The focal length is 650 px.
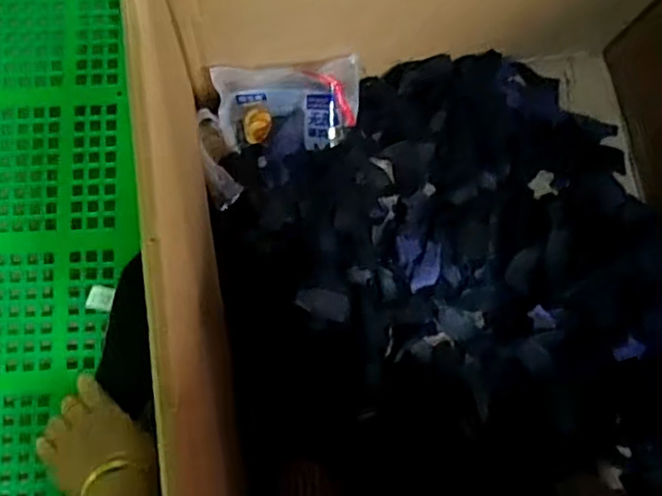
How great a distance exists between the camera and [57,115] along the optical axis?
675 millimetres

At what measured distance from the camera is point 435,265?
663 millimetres

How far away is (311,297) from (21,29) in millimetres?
444

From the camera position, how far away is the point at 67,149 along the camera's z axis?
2.183 feet

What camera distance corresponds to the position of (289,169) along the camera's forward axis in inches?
25.69

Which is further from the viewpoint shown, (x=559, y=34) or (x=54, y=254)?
(x=559, y=34)

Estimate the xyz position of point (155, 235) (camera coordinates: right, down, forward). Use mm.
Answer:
(-102, -7, 373)

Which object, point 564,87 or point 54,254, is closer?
point 54,254

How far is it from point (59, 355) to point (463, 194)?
433 mm

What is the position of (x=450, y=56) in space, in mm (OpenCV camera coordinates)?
(122, -198, 681)

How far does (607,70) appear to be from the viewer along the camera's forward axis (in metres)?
0.753

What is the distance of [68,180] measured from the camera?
0.659 meters

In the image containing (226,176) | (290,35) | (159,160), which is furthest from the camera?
(226,176)

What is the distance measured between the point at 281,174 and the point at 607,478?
437 millimetres

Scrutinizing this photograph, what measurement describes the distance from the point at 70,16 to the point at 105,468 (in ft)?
1.621

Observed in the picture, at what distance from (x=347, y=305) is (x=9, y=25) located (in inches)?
19.12

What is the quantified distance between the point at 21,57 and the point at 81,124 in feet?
0.364

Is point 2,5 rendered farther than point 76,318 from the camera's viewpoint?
Yes

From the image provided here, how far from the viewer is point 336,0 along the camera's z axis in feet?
1.732

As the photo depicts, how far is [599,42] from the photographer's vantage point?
75.6cm

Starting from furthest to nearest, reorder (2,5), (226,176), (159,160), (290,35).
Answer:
(2,5)
(226,176)
(290,35)
(159,160)

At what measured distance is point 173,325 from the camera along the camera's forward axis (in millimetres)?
373

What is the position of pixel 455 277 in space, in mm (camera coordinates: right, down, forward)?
(125, 30, 665)
